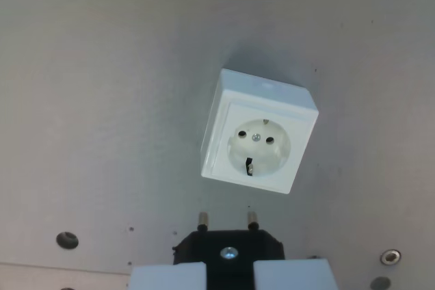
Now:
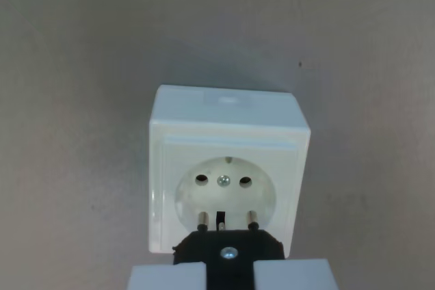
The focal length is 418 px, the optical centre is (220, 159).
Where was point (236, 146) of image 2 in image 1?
[273, 114]
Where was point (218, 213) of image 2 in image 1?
[248, 158]
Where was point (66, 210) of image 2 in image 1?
[135, 145]
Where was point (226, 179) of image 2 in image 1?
[257, 136]
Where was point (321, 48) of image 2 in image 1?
[331, 61]
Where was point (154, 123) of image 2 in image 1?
[226, 92]
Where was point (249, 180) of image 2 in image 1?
[272, 139]
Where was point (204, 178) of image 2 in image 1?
[244, 134]
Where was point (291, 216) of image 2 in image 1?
[296, 165]
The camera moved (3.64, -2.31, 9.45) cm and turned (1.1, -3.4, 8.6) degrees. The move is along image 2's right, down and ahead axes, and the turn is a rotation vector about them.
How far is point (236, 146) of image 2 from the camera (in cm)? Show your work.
In image 1: (273, 114)
Lens distortion: small
With the camera's turn undone = (273, 114) rotated by (-1.1, 3.4, -8.6) degrees = (291, 112)
Parallax in x = 291 - 236 = 55 px
Pixels from centre = 291 - 220 = 71 px
Depth = (focal length × move right - pixels from centre × move ahead) / parallax = (418 × 3.64 - 71 × 9.45) / 55 = (1521.52 - 670.95) / 55 = 850.57 / 55 = 15.5 cm
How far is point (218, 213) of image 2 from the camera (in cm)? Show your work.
In image 1: (248, 158)
Lens distortion: small
With the camera's turn undone = (248, 158) rotated by (-1.1, 3.4, -8.6) degrees = (273, 160)
Parallax in x = 273 - 218 = 55 px
Pixels from centre = 273 - 220 = 53 px
Depth = (focal length × move right - pixels from centre × move ahead) / parallax = (418 × 3.64 - 53 × 9.45) / 55 = (1521.52 - 500.85) / 55 = 1020.67 / 55 = 18.6 cm
